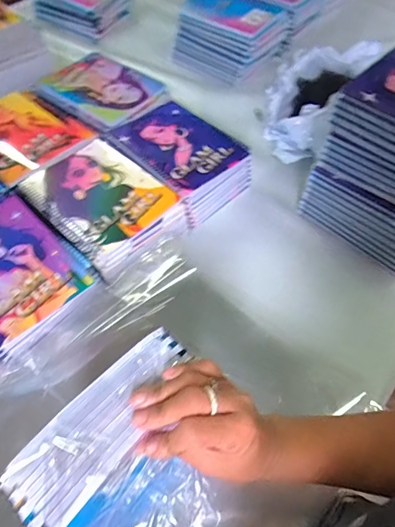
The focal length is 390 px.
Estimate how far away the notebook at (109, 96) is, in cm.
72.9
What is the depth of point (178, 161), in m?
0.626
